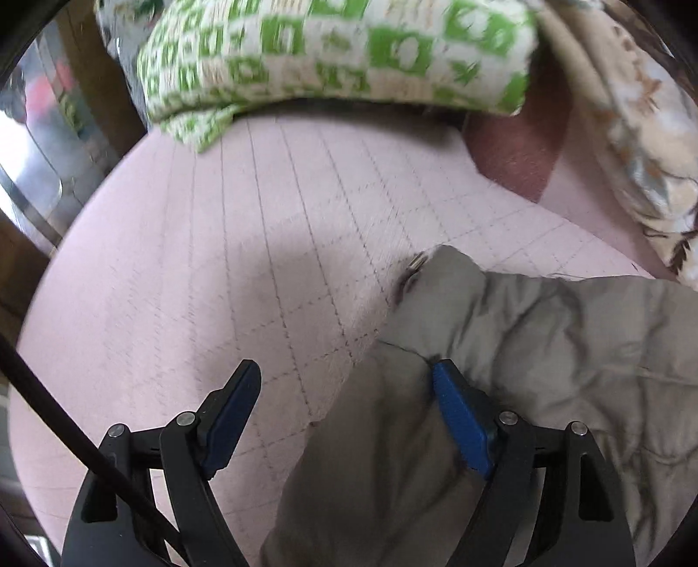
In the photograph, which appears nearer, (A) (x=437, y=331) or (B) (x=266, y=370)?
(A) (x=437, y=331)

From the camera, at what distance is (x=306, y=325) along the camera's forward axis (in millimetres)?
167

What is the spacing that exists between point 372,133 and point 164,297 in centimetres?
24.7

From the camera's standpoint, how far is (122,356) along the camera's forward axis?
0.516ft

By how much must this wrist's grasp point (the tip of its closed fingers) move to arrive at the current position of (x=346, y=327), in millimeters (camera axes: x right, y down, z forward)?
(-1, -13, 35)

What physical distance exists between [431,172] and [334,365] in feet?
0.632

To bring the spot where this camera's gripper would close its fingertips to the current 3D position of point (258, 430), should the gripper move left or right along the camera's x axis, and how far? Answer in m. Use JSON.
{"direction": "left", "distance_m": 0.052}

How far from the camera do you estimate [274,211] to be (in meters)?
0.206

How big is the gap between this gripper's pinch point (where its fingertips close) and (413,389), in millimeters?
36

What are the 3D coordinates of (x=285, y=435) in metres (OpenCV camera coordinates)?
(-0.035, 0.083, 0.136)

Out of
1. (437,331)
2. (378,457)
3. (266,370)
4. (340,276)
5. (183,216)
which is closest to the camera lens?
(378,457)

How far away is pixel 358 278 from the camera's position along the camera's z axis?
180 mm

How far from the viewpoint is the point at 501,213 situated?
218 millimetres

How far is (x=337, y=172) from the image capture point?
0.721 ft

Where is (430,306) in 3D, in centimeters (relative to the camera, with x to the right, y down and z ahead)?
(4.2, 0.8, 13.0)

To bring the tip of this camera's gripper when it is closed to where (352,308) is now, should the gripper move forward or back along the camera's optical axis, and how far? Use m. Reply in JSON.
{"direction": "forward", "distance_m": 0.041}

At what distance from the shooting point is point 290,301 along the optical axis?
0.174 metres

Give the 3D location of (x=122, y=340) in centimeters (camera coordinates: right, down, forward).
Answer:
(-18.8, 4.1, 16.3)

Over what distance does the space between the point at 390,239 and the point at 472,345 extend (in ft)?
0.331

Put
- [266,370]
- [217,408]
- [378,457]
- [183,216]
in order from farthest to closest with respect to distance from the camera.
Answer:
[183,216] > [266,370] > [378,457] > [217,408]

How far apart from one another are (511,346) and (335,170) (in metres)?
0.195

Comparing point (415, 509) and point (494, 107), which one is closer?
point (415, 509)

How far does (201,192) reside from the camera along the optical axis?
0.738 ft

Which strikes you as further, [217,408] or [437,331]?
[437,331]

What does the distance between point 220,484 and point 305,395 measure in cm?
8.3

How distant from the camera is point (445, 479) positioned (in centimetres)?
9.3

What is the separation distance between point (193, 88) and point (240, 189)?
158 mm
